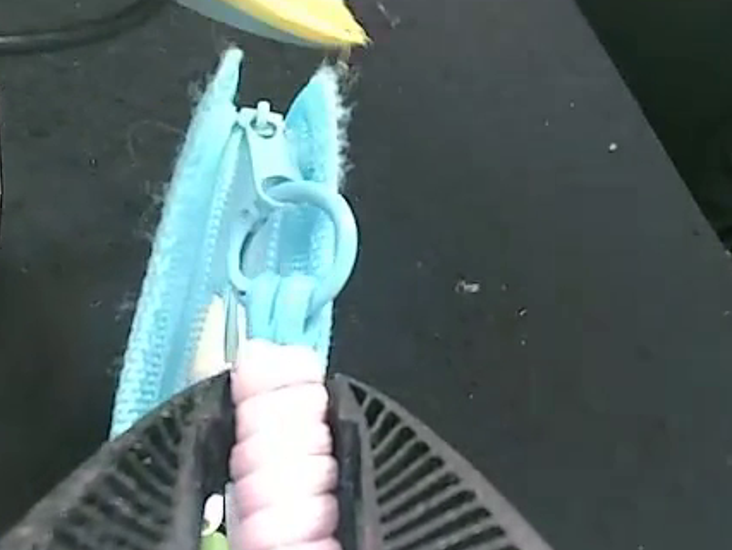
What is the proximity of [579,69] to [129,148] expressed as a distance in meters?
0.344

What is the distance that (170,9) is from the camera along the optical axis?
1.419 feet

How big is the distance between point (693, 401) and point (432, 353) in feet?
0.566

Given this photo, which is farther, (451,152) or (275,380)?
(451,152)

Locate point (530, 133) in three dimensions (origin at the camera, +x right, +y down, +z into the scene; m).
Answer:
(0.107, -0.093, 0.518)

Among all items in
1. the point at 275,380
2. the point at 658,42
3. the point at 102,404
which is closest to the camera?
the point at 275,380

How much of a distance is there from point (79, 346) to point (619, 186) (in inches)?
14.43

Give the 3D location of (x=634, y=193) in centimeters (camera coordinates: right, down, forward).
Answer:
(18.0, -5.5, 53.6)

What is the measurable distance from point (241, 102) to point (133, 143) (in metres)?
0.070

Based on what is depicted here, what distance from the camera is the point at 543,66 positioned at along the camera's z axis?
0.557 meters

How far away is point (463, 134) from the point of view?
49.1cm

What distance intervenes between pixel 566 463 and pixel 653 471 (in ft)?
0.189

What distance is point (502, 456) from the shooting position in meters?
0.396

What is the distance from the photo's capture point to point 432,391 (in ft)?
1.299

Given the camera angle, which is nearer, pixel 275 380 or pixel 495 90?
pixel 275 380

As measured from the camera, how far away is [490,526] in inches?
3.74

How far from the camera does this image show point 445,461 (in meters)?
0.107

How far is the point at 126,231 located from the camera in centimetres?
36.1

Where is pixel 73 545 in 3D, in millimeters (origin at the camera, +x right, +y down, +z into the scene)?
(-33, 31, 87)

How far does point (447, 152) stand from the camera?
47.8 cm

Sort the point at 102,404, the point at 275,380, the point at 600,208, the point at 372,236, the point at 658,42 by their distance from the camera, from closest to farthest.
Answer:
the point at 275,380 < the point at 102,404 < the point at 372,236 < the point at 600,208 < the point at 658,42

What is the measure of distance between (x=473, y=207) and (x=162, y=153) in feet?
0.606

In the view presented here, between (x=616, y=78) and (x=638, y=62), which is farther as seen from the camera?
(x=638, y=62)
